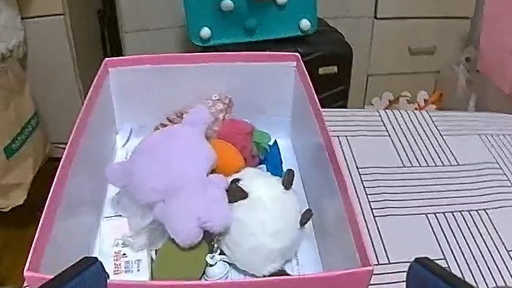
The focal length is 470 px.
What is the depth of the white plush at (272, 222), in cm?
38.7
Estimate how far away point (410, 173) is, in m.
0.50
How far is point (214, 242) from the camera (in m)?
0.37
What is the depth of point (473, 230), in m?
0.43
